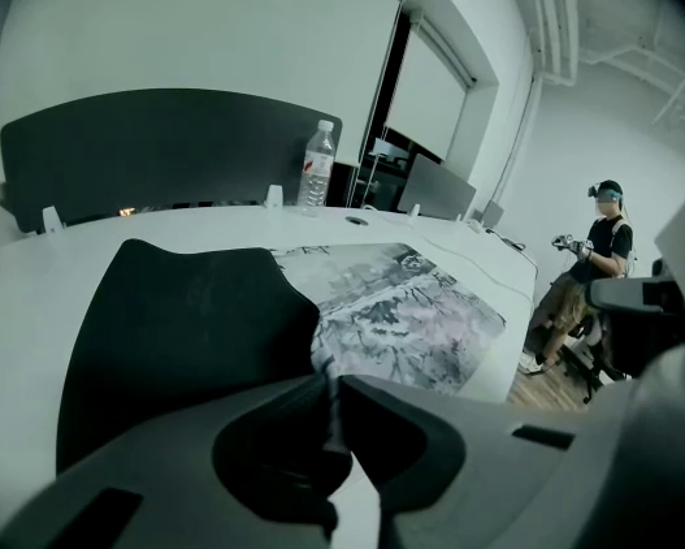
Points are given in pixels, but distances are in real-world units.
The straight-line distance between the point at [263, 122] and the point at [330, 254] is 0.33 metres.
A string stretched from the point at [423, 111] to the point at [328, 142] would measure 0.91 metres.
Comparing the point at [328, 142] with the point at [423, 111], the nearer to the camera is the point at [328, 142].
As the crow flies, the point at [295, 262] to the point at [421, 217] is 0.78 metres.
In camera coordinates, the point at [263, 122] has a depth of 0.34 metres.
